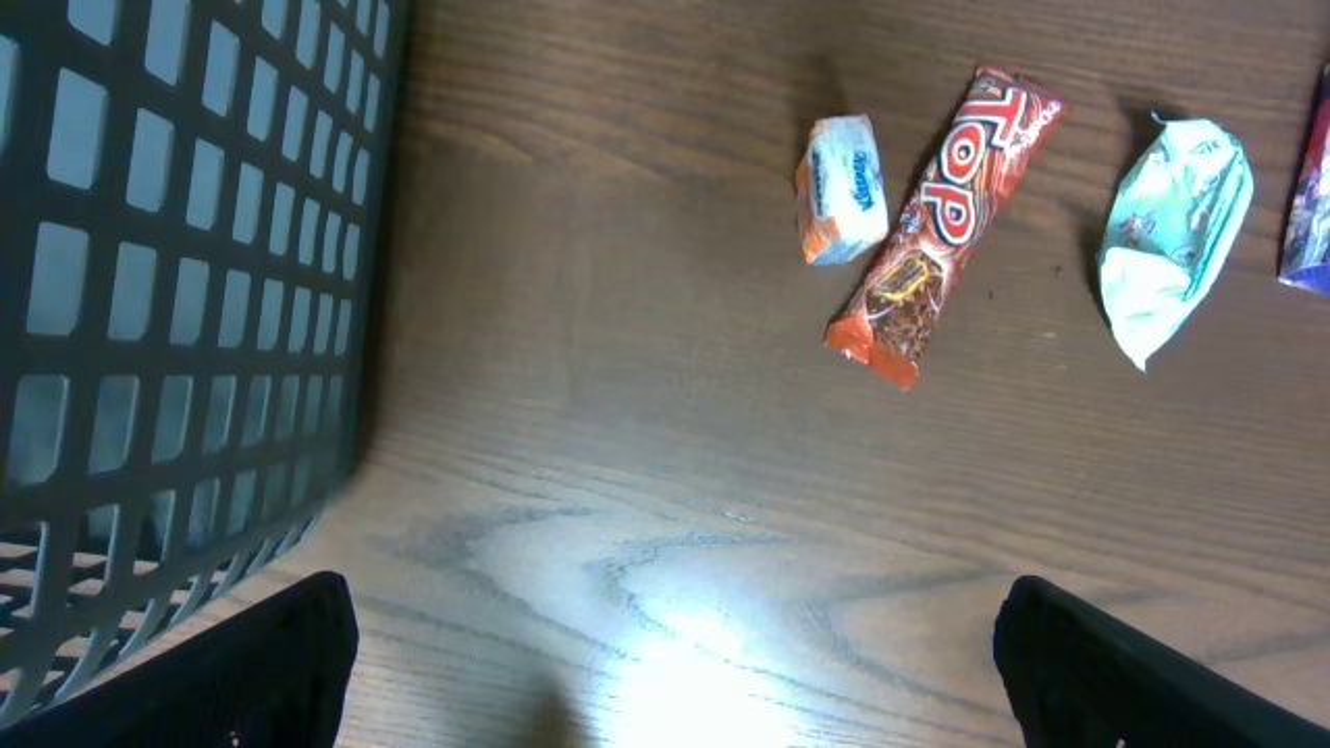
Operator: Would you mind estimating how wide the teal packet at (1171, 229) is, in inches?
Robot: About 2.3 in across.
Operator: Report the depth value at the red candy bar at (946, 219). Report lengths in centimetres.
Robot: 33.8 cm.
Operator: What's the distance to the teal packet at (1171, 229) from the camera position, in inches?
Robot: Depth: 12.7 in.
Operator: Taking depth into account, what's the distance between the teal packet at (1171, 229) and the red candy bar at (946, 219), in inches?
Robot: It comes to 4.1 in.
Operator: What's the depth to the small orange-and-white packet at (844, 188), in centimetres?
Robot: Estimated at 28.7 cm.
